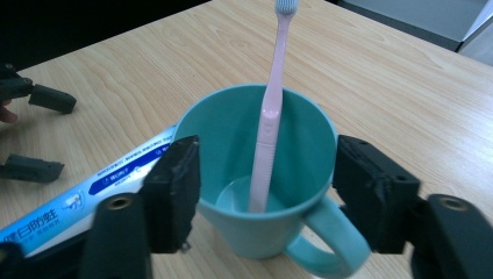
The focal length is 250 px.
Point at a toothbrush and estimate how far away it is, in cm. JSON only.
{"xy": [261, 179], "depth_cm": 15.8}
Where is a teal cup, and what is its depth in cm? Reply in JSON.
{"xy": [262, 235], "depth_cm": 12.8}
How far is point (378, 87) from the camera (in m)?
0.30
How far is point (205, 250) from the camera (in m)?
0.19
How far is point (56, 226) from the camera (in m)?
0.18
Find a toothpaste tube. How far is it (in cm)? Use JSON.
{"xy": [61, 219], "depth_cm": 18.4}
